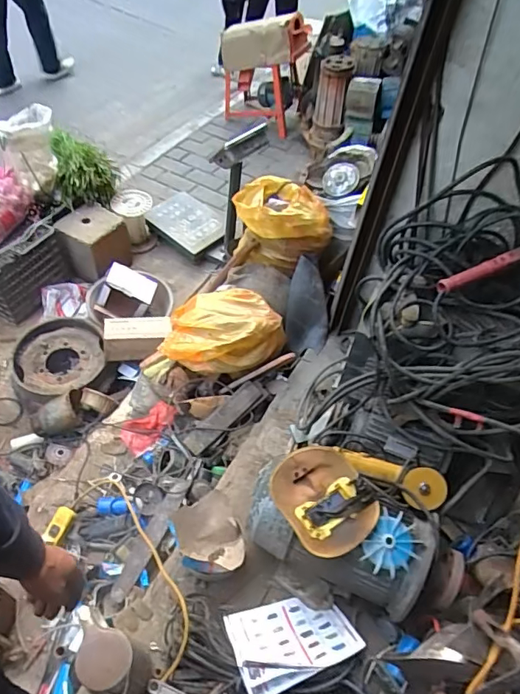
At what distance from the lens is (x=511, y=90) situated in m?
1.199

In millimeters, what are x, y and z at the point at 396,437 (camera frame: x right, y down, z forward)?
(381, 258, 1398)

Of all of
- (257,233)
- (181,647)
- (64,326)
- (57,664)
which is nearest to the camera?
(181,647)

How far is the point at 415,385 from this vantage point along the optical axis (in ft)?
4.294

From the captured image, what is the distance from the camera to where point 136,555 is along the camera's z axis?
139.1cm

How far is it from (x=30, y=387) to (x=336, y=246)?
54.81 inches

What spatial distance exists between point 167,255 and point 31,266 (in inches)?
31.29

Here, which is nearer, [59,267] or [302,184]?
[302,184]

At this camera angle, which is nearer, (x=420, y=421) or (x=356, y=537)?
(x=356, y=537)

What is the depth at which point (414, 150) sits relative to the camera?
136.3cm

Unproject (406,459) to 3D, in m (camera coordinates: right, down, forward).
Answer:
(0.395, 0.310, 1.351)

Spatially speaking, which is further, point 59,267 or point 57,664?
point 59,267

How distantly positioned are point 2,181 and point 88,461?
1665 mm

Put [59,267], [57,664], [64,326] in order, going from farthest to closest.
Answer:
1. [59,267]
2. [64,326]
3. [57,664]

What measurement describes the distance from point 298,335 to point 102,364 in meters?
0.843

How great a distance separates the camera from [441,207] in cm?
139.3

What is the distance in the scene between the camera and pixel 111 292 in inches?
92.91

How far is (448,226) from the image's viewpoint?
4.546 ft

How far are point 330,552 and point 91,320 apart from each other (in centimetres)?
163.4

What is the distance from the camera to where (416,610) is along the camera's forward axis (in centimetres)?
121.5

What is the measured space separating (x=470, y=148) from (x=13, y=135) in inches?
83.59

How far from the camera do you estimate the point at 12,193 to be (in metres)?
2.461

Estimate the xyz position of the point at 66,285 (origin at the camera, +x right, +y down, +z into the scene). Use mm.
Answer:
(-1030, -323, 2531)
